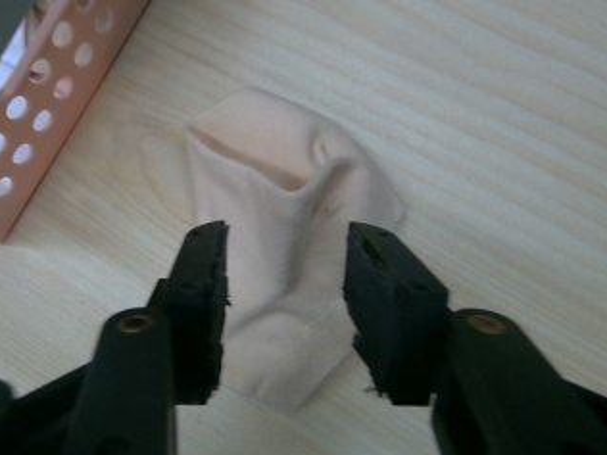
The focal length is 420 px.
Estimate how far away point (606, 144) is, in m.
0.160
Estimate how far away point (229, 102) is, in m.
0.177
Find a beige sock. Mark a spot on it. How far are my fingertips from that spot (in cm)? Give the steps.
Where the fingertips would meet: pixel (284, 254), depth ≈ 11.2 cm
Beige sock: pixel (287, 179), depth ≈ 17.1 cm
Forward = object depth - fingertip depth = 17.1 - 11.2 = 5.9 cm
Right of the fingertips ≈ 0.6 cm
Down from the fingertips ≈ -2.7 cm
Total distance = √(forward² + right² + down²) = √(5.9² + 0.6² + (-2.7)²) = 6.5 cm
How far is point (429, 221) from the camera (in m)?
0.166
